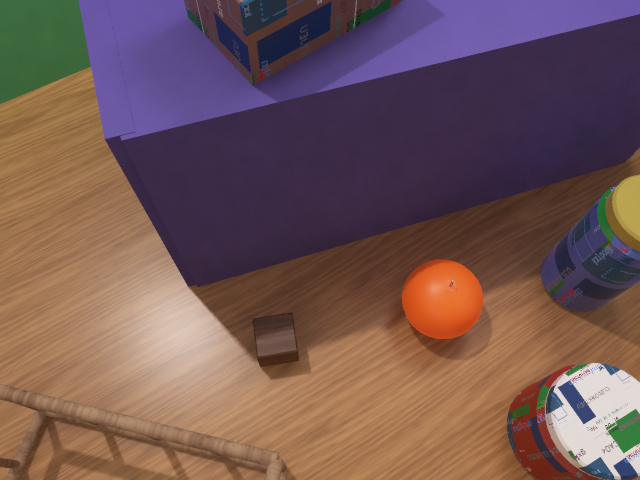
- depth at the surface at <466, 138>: 43.9 cm
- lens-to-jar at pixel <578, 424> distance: 38.4 cm
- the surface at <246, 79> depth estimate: 33.5 cm
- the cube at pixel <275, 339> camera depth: 46.7 cm
